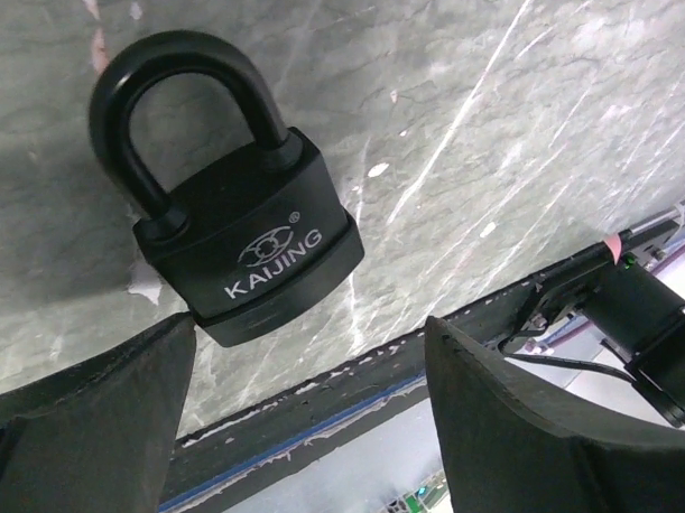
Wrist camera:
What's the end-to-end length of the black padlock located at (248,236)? About 8.2 centimetres.
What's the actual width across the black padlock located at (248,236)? About 4.7 centimetres.
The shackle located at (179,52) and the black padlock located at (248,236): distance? About 4.5 centimetres.
